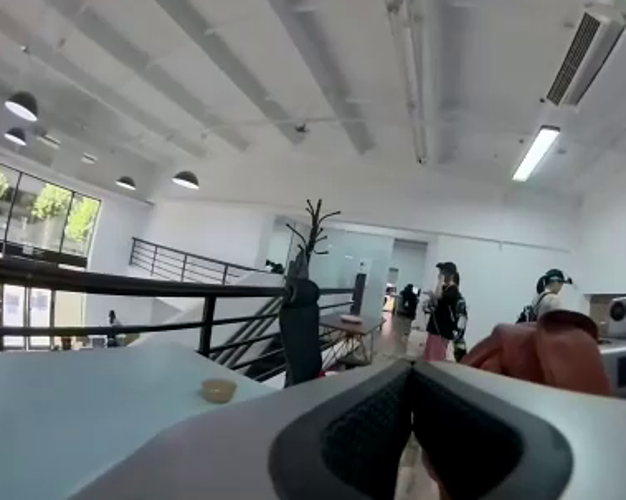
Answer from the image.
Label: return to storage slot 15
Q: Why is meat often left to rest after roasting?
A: Resting helps the meat keep its juices when it is cut.
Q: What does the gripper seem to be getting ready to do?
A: Possibly pick up the small bowl
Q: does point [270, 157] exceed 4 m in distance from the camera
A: Yes
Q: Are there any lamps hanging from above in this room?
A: Yes, several dark ones.
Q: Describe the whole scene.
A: This is a bright indoor space with white walls, a beamed white ceiling and dark metal railings. A pale table with a small tan bowl is in front, and a black branching stand rises near the railing. People wearing dark headgear stand in the background on the right, and large windows on the left show greenery.
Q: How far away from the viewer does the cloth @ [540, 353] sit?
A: The distance from the camera to the cloth @ [540, 353] is 0.10 m.
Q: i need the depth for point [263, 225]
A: Point [263, 225] is at a depth of 5.53 m.
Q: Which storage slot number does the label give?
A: The label gives slot 15.
